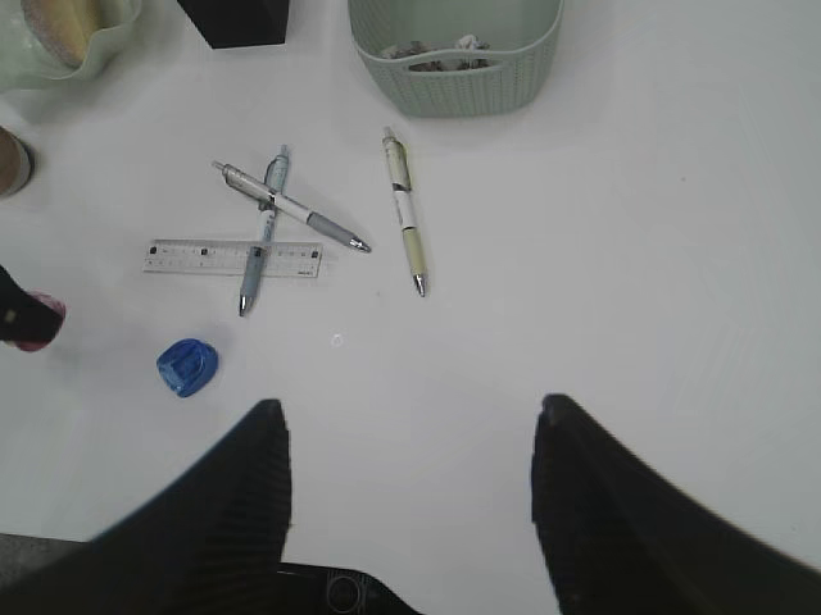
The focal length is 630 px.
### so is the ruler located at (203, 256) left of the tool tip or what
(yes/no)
yes

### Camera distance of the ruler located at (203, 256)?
approx. 52.1 cm

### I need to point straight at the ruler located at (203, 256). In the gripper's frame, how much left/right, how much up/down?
left by 16.1 cm; down by 12.3 cm

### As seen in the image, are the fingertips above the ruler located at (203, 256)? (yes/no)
no

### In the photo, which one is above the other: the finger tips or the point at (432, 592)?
the finger tips

